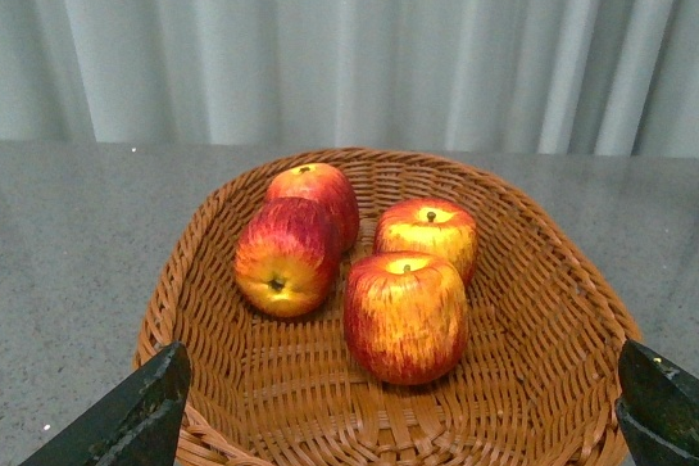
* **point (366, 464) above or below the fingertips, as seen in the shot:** below
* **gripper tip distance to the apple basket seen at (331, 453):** 16.4 cm
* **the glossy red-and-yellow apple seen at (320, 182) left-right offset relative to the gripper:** 3.0 cm left
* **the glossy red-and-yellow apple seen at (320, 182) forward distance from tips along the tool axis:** 25.9 cm
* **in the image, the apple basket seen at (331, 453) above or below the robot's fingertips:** below
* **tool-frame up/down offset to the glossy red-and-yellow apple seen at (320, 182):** 7.6 cm down
